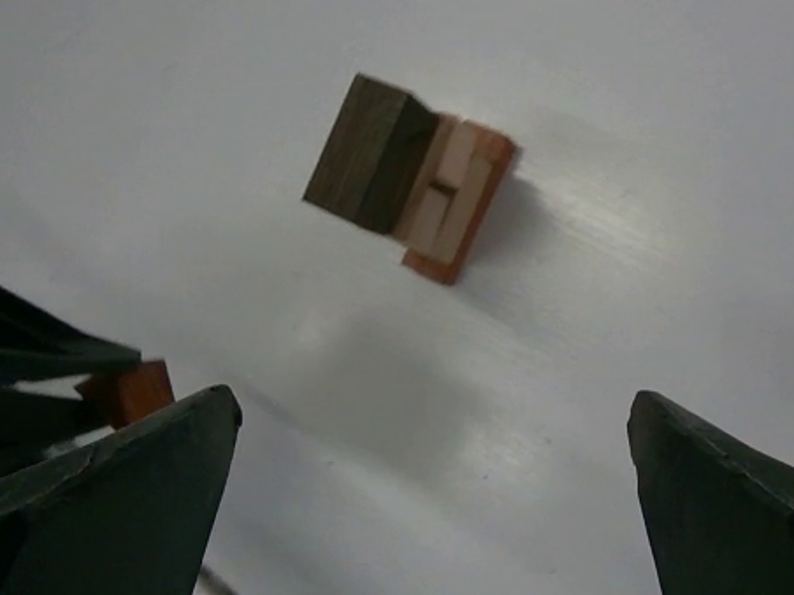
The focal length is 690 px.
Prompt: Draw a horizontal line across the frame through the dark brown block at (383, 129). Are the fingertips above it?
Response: No.

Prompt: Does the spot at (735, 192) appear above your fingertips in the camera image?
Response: Yes.

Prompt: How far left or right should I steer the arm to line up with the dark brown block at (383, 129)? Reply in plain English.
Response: Roughly 0.025 m to the left.

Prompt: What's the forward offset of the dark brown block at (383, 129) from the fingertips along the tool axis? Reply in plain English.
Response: Still 0.161 m.

